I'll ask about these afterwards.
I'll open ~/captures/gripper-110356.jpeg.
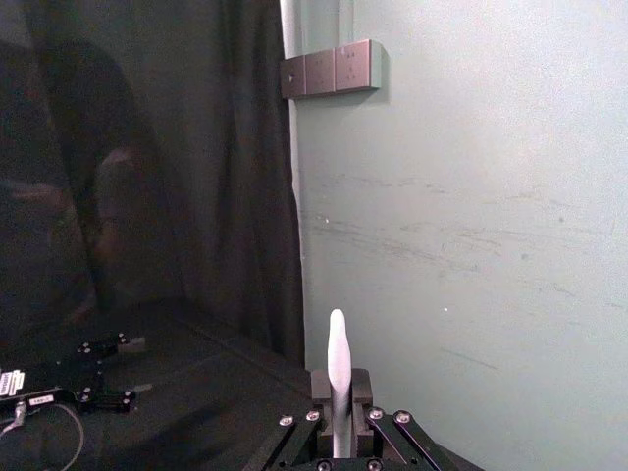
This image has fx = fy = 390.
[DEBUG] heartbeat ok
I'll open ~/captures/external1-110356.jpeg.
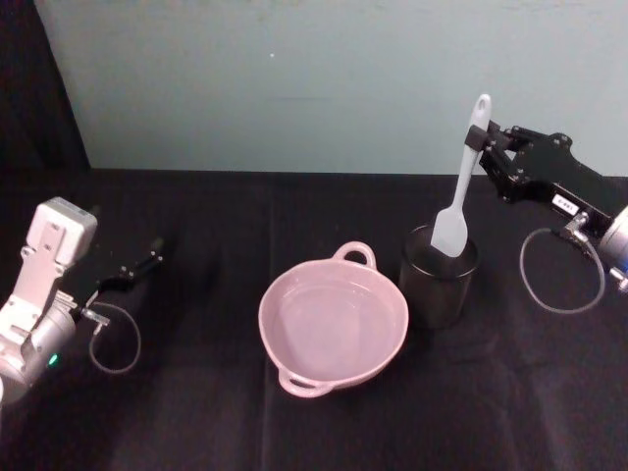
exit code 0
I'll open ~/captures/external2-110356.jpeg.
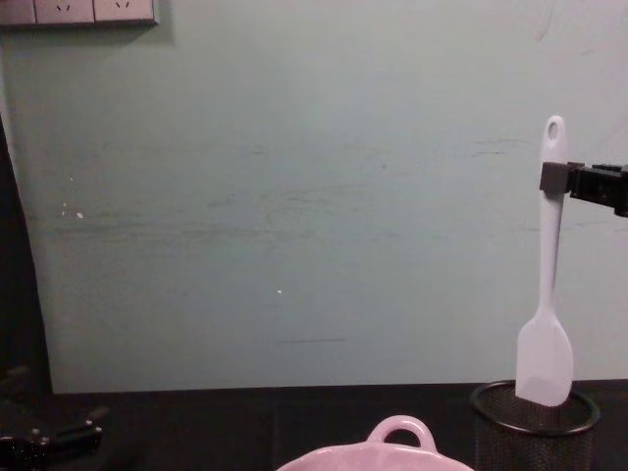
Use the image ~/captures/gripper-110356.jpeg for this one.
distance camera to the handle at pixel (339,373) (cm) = 15.0
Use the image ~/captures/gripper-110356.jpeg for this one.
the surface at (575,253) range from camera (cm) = 60.5
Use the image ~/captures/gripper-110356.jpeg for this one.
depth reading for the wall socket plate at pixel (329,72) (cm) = 82.4
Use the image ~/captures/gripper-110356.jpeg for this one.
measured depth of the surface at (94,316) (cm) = 87.3
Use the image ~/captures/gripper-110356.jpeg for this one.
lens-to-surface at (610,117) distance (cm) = 54.2
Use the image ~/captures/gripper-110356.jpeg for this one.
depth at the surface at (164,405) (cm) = 57.2
